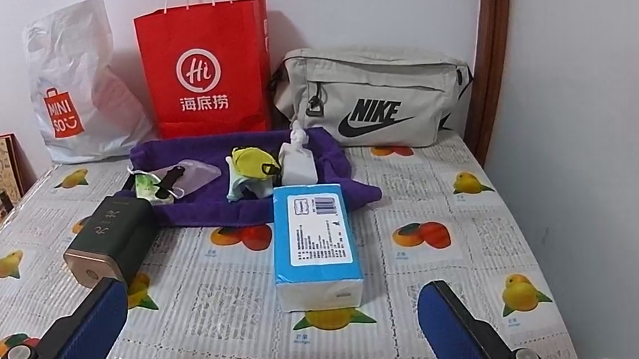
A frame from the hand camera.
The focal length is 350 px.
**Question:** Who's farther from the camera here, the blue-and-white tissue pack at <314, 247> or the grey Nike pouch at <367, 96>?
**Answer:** grey Nike pouch

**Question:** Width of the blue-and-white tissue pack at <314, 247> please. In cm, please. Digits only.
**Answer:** 9

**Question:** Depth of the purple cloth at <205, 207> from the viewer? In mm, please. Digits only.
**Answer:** 468

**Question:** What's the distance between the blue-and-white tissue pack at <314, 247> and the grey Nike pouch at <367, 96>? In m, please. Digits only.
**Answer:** 0.34

